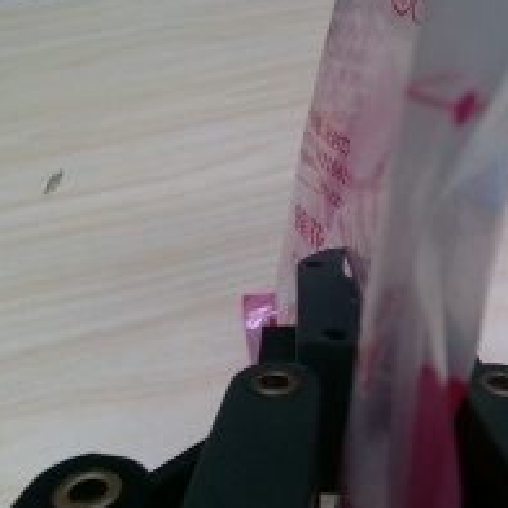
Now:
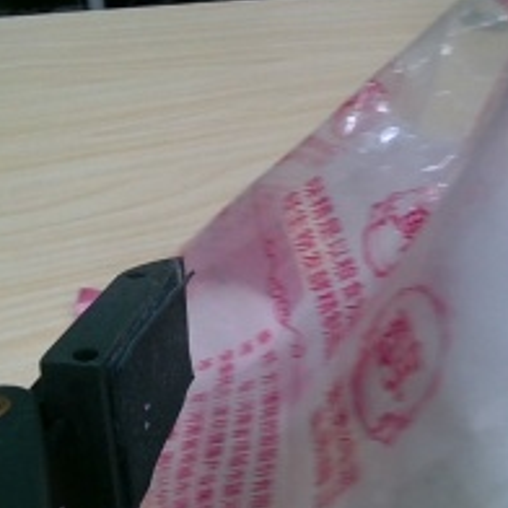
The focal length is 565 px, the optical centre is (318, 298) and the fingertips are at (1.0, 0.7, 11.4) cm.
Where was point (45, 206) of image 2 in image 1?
[190, 171]
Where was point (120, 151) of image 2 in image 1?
[259, 112]
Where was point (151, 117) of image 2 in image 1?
[287, 75]
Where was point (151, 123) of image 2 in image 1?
[287, 81]
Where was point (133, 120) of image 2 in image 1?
[268, 78]
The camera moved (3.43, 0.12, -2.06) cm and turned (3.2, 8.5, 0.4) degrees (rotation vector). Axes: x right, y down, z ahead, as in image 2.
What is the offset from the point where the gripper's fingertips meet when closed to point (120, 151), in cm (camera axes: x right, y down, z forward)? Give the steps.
In image 1: (259, 112)
Lens distortion: small
With the camera's turn undone = (259, 112) rotated by (-3.2, -8.5, -0.4) degrees = (173, 143)
Shift in x = 173 - 120 = 53 px
Pixels from centre = 173 - 318 = -145 px
Depth = (focal length * move right - pixels from centre * move ahead) / shift = (565 * 3.43 - (-145) * (-2.06)) / 53 = (1937.95 - 298.7) / 53 = 1639.25 / 53 = 30.9 cm
Right of the camera = (x - centre x) * depth / focal length = (120 - 318) * 30.9 / 565 = -10.8 cm
Down from the camera = (y - centre y) * depth / focal length = (151 - 298) * 30.9 / 565 = -8.0 cm
Offset = (right, down, depth) - fingertips = (-10.8, -8.0, 30.9) - (1.0, 0.7, 11.4) = (-11.8, -8.7, 19.5) cm
Between the fingers? no
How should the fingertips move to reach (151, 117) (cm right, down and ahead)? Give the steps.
In image 1: (287, 75)
Lens distortion: small
With the camera's turn undone = (287, 75) rotated by (-3.2, -8.5, -0.4) degrees = (202, 107)
Shift in x = 202 - 151 = 51 px
Pixels from centre = 202 - 318 = -116 px
Depth = (focal length * move right - pixels from centre * move ahead) / shift = (565 * 3.43 - (-116) * (-2.06)) / 51 = (1937.95 - 238.96) / 51 = 1698.99 / 51 = 33.3 cm
Right of the camera = (x - centre x) * depth / focal length = (151 - 318) * 33.3 / 565 = -9.8 cm
Down from the camera = (y - centre y) * depth / focal length = (117 - 298) * 33.3 / 565 = -10.7 cm
Offset = (right, down, depth) - fingertips = (-9.8, -10.7, 33.3) - (1.0, 0.7, 11.4) = (-10.8, -11.4, 21.9) cm
Between the fingers? no
